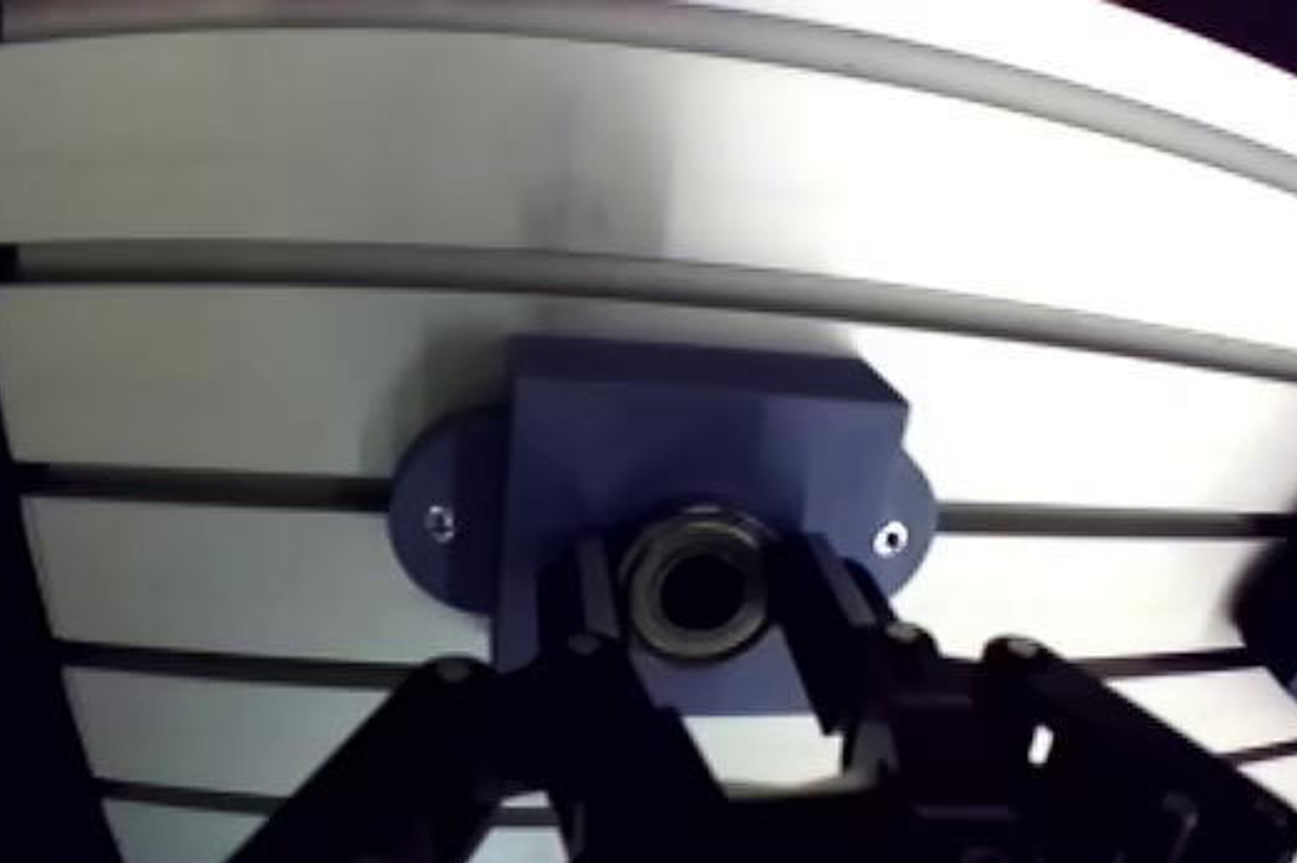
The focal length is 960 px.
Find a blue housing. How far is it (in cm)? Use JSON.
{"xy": [709, 420], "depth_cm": 17.1}
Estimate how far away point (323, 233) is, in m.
0.174
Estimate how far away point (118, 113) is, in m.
0.160
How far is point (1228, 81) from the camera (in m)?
0.163
